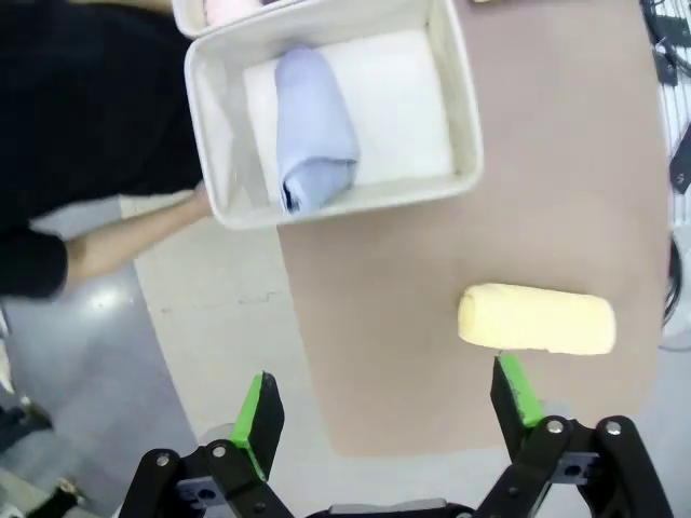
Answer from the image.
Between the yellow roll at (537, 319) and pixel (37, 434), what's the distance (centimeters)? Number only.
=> 253.6
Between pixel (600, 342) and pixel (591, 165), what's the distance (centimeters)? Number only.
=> 26.1
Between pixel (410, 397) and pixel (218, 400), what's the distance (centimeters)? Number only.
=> 113.8
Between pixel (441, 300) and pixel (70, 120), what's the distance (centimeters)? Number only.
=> 53.8
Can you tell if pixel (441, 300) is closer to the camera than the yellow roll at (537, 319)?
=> No
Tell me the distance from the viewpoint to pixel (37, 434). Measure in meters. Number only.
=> 1.673
